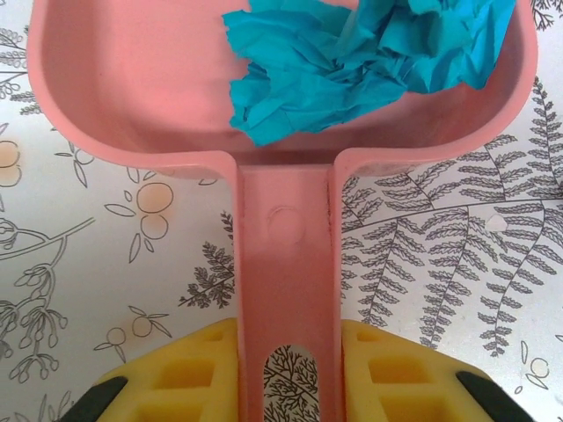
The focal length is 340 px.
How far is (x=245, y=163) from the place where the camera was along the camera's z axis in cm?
11.6

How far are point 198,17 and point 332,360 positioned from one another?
4.67 inches

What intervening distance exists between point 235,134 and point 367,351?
79 mm

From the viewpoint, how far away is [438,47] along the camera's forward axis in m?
0.094

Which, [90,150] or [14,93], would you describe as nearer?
[90,150]

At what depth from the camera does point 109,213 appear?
118mm

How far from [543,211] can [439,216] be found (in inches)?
1.39

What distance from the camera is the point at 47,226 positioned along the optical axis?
11.8 centimetres

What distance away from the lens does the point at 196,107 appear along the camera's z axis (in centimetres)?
11.7

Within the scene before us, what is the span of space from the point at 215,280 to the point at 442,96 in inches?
3.82

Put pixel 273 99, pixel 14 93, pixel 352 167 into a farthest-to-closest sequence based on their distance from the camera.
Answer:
pixel 14 93, pixel 273 99, pixel 352 167

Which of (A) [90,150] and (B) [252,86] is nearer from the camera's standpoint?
(A) [90,150]

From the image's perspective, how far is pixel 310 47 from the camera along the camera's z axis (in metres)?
0.104

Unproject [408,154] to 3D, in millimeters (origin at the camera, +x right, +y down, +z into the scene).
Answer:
(29, -13, 80)

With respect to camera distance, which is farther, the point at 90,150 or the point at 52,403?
the point at 52,403

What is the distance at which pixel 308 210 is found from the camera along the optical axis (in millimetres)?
81

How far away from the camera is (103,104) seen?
0.111 metres

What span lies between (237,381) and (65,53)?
0.335ft

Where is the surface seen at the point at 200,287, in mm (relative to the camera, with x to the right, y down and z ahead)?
(-28, 25, 114)

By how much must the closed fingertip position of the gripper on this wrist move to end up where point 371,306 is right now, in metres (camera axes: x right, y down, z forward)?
(0.027, -0.003, 0.018)

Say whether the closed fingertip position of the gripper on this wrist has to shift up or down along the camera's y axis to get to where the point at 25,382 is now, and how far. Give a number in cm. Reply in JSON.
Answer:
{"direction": "down", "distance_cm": 2.2}

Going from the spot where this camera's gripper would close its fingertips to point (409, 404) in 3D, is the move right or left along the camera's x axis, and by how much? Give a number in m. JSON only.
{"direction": "right", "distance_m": 0.020}

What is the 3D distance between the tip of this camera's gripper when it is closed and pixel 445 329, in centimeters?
5.3

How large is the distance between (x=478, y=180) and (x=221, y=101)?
0.303 feet

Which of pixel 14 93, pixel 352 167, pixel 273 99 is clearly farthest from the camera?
pixel 14 93

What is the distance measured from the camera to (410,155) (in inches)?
3.13

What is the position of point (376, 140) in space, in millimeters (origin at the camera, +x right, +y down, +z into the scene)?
(31, -24, 115)
